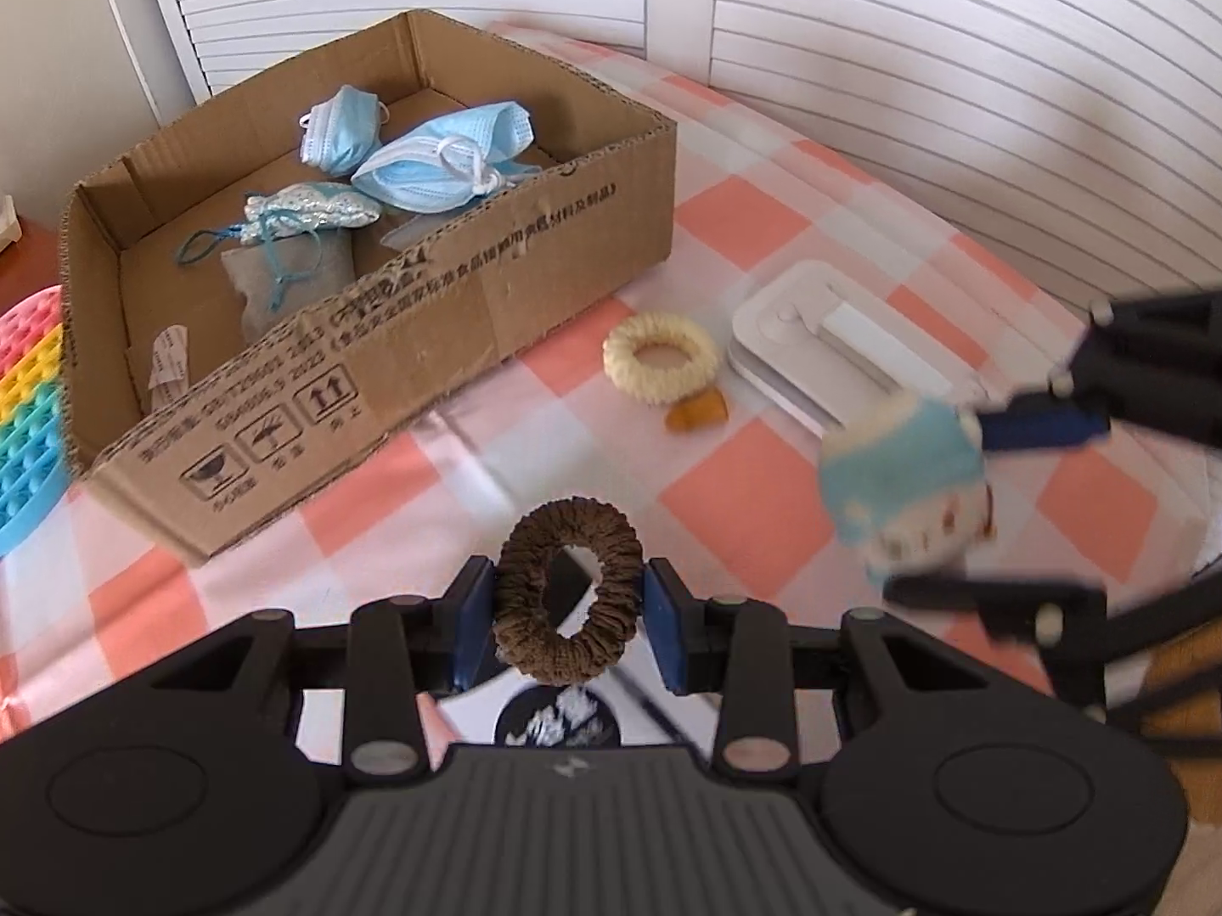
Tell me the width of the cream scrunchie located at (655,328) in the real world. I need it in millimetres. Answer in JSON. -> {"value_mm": 47}
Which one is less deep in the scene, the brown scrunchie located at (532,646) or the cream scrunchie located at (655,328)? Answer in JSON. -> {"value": "brown scrunchie"}
